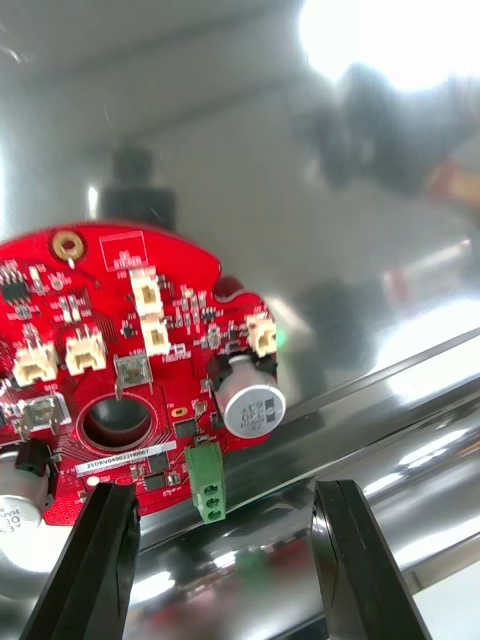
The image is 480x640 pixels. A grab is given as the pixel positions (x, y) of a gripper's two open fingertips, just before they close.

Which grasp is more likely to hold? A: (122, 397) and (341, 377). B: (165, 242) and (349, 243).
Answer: A

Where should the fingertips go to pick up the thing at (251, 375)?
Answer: [[169, 374], [308, 363]]

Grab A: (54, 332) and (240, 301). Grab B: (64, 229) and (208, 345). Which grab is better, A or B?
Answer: A

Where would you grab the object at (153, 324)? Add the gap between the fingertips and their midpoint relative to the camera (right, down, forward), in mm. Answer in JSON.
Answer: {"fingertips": [[90, 322], [209, 304]], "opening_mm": 28, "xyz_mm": [-19, 1, 93]}

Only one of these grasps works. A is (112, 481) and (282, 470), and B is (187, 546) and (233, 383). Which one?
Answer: A

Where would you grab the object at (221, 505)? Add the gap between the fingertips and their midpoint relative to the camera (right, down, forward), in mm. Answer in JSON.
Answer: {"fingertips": [[149, 485], [253, 464]], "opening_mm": 32, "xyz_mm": [-8, 49, 117]}

